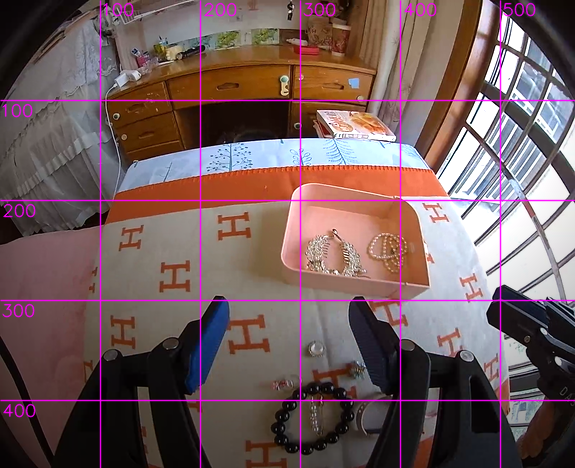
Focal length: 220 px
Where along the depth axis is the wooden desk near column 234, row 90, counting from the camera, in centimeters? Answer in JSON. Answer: {"result_cm": 70.3}
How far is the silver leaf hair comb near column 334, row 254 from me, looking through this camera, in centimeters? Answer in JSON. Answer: {"result_cm": 27.8}
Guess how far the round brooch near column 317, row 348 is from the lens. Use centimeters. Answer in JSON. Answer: {"result_cm": 22.5}
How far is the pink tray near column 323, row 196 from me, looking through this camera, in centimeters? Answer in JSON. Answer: {"result_cm": 30.6}
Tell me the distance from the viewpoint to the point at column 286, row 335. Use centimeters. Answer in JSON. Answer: {"result_cm": 23.5}
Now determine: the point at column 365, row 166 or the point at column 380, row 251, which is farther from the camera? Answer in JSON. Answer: {"result": "point at column 365, row 166"}
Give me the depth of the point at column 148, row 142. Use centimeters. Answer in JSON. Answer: {"result_cm": 82.7}
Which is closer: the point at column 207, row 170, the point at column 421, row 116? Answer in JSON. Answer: {"result": "point at column 207, row 170"}
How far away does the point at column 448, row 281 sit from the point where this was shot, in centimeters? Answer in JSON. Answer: {"result_cm": 26.9}
